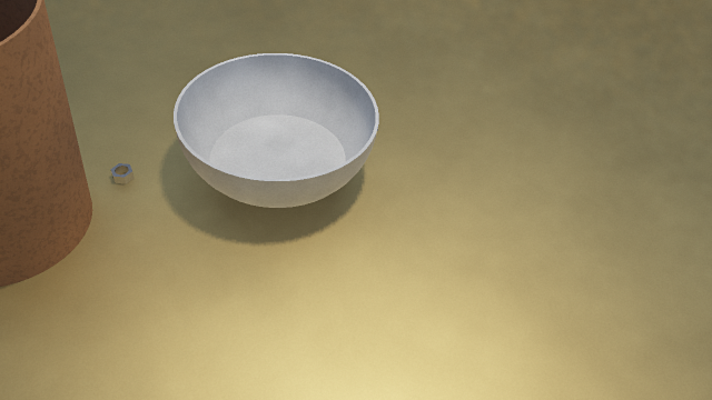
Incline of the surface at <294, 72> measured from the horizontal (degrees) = 78
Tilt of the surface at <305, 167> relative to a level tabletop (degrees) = 0
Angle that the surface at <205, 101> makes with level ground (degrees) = 71
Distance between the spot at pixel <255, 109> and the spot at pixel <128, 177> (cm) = 7.9
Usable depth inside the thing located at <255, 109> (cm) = 3.1
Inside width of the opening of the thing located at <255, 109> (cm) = 9.7
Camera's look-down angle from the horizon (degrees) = 46
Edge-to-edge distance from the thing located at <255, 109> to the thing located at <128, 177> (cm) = 3.1
